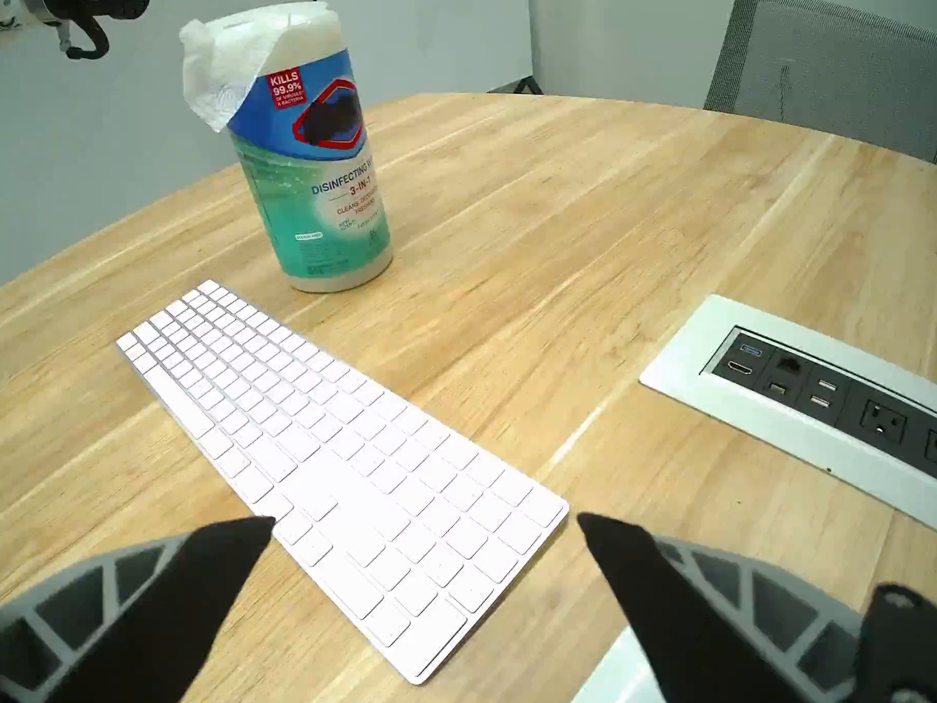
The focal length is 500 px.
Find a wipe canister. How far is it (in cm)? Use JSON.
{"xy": [269, 75], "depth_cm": 32.2}
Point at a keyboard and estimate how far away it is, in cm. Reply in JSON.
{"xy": [406, 522], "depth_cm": 26.3}
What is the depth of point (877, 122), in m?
0.618
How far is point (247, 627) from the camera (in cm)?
24.0
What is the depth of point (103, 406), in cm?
38.9
